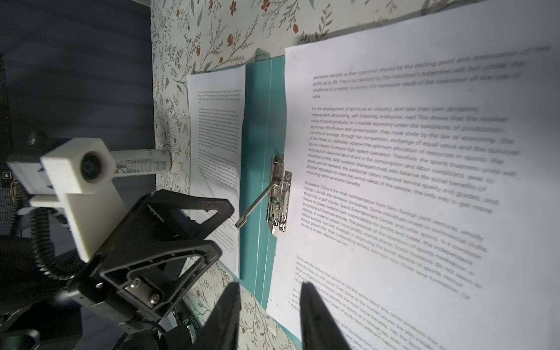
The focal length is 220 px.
> In terms of depth, which comes first from the camera: the silver clip at (279,196) or the spot at (216,25)?
A: the spot at (216,25) B: the silver clip at (279,196)
B
> Along the viewing direction, how far away is the spot at (355,333)?
A: 0.210 meters B: 0.114 meters C: 0.385 meters
A
> camera to the spot at (523,140) distance pls
A: 0.067 meters B: 0.127 meters C: 0.239 meters
B
> how far away is the silver clip at (279,196) from the spot at (216,25)
A: 0.153 meters B: 0.047 meters C: 0.277 meters D: 0.084 meters
C
> The spot at (410,227) nearer to the lens than the spot at (286,173)?
A: No B: Yes
B
> The spot at (289,153) — depth?
A: 0.026 meters B: 0.055 meters C: 0.248 meters D: 0.117 meters
C
> Compute the depth of the spot at (293,114) in camera coordinates.
A: 1.220 meters B: 0.411 meters C: 0.708 meters D: 0.239 meters
D
